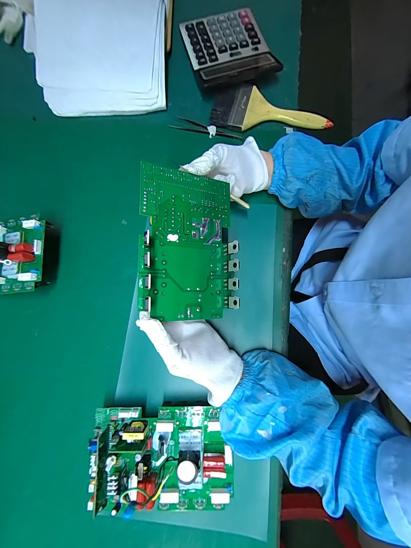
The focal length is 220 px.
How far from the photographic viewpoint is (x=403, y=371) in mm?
208

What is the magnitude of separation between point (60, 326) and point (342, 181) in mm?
486

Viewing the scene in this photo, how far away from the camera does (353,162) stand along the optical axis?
32.9cm

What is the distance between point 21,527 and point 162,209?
46.8 cm

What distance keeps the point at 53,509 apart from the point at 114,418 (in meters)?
0.164

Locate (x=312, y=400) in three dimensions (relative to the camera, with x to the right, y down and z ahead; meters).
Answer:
(0.139, 0.164, 0.282)

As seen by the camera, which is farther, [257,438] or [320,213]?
[320,213]

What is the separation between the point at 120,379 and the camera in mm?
316

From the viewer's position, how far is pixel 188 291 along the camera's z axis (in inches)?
10.12

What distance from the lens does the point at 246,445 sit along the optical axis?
260 mm

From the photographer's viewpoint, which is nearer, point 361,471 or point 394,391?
point 394,391

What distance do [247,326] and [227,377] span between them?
0.099 metres

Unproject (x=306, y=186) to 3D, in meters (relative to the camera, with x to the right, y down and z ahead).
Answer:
(0.149, -0.130, 0.321)

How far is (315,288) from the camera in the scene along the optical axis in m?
0.390

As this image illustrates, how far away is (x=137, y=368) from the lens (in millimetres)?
322

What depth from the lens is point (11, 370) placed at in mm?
333

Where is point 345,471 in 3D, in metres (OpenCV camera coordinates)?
(0.156, 0.219, 0.241)

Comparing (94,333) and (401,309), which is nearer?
(401,309)

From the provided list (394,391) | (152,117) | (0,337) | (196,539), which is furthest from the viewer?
(152,117)

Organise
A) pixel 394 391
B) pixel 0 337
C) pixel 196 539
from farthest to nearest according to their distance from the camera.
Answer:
pixel 0 337 → pixel 196 539 → pixel 394 391

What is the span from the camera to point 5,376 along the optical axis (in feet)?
1.087

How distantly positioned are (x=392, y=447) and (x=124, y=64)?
65.1 centimetres

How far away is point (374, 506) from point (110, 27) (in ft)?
2.421
